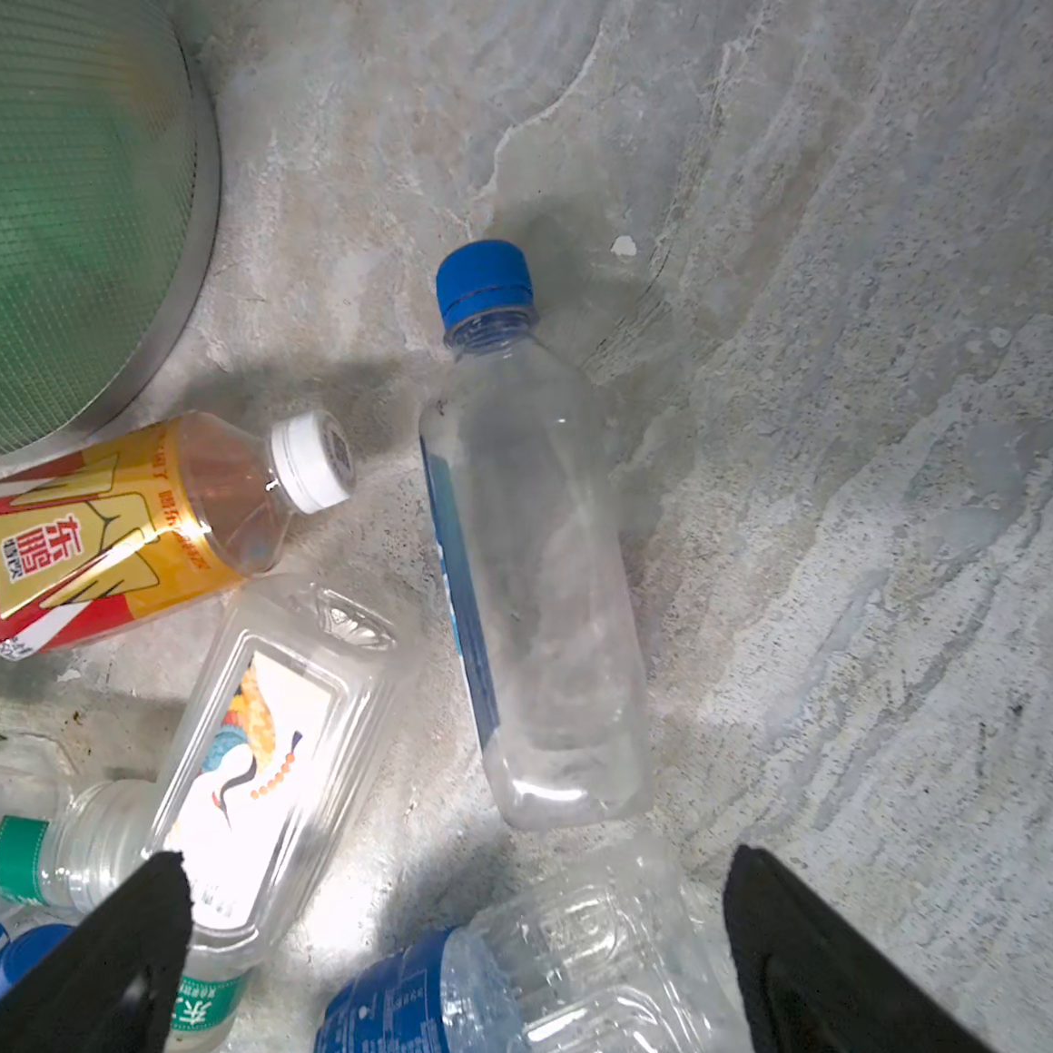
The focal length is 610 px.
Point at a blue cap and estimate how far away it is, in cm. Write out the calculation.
Position in the image: (481, 278)
Endpoints: (436, 293), (527, 267)
Size in the image = √((527 − 436)² + (293 − 267)²) = 95 px
Real size ≈ 2.9 cm
Distance = focal length × real size ÷ size in the image = 610 × 2.9 ÷ 95 = 18.6 cm
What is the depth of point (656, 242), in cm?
21.8
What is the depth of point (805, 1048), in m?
0.07
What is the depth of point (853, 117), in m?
0.21
